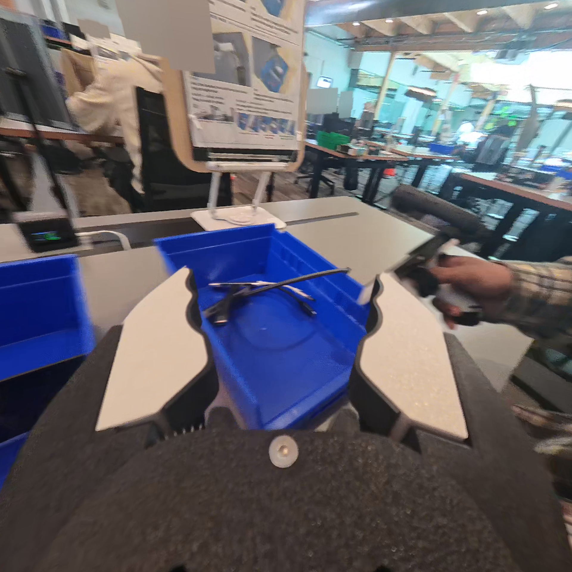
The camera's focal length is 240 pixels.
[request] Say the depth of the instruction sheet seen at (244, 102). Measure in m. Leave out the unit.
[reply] 0.50
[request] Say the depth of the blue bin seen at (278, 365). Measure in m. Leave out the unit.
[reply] 0.33
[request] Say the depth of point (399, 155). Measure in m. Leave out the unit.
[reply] 3.08
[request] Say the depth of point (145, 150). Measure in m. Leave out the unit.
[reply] 1.06
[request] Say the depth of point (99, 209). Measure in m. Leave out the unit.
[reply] 2.15
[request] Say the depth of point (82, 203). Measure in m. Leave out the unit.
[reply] 2.20
